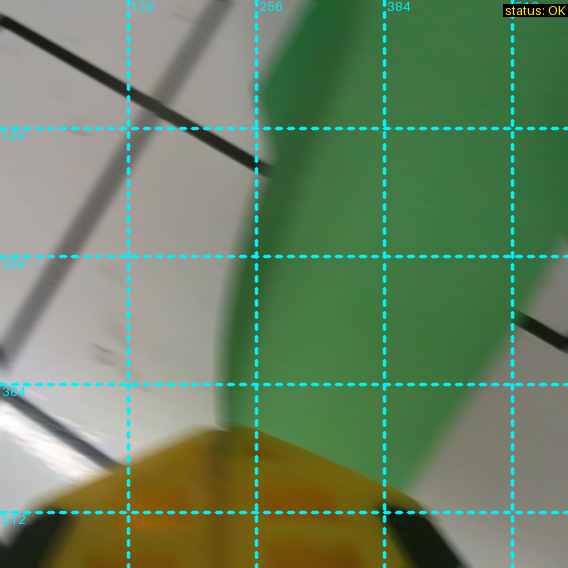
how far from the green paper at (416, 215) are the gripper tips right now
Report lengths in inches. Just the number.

4

